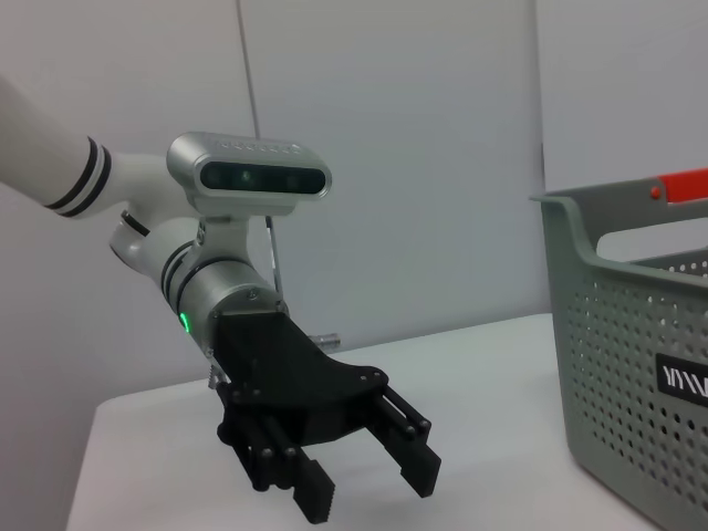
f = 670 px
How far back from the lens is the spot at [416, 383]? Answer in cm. 70.2
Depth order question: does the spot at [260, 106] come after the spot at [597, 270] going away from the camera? Yes
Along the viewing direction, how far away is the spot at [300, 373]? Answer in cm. 38.6
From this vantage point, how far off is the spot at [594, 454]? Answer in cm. 45.3
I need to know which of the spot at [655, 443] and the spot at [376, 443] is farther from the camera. spot at [376, 443]
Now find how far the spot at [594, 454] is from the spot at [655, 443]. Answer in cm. 7.4
